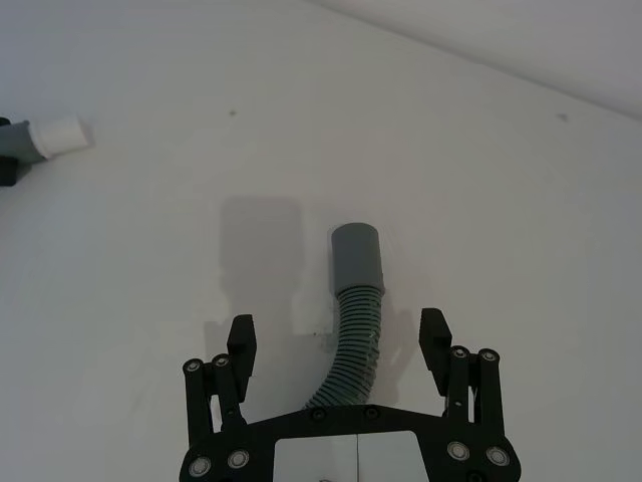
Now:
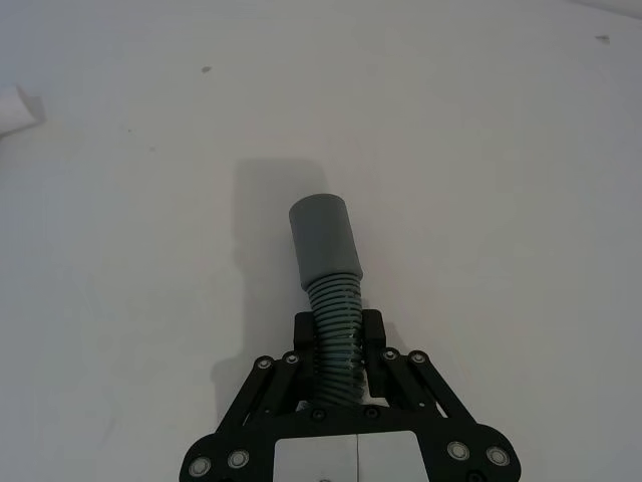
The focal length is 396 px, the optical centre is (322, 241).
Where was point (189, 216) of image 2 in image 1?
[212, 234]
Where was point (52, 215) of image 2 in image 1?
[96, 224]
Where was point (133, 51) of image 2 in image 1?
[173, 93]
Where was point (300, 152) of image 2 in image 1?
[308, 189]
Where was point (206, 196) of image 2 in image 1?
[228, 218]
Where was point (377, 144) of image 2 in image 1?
[372, 187]
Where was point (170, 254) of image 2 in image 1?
[194, 264]
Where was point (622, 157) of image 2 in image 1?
[571, 214]
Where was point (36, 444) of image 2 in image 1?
[74, 412]
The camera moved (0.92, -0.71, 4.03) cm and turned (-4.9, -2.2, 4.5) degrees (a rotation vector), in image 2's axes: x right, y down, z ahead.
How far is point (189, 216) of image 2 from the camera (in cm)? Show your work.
Same point in image 1: (212, 234)
Lens distortion: small
Corrected for the turn = (212, 234) rotated by (4.9, 2.2, -4.5) degrees = (226, 208)
Shift in x = 226 - 189 = 37 px
Pixels from centre = 226 - 322 = -96 px
Depth = (focal length * move right - pixels from centre * move ahead) / shift = (396 * 0.92 - (-96) * 4.03) / 37 = (364.32 - (-386.88)) / 37 = 751.2 / 37 = 20.3 cm
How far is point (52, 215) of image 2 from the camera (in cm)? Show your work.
Same point in image 1: (96, 224)
Lens distortion: small
Corrected for the turn = (96, 224) rotated by (4.9, 2.2, -4.5) degrees = (113, 208)
Shift in x = 113 - 52 = 61 px
Pixels from centre = 113 - 322 = -209 px
Depth = (focal length * move right - pixels from centre * move ahead) / shift = (396 * 0.92 - (-209) * 4.03) / 61 = (364.32 - (-842.27)) / 61 = 1206.59 / 61 = 19.8 cm
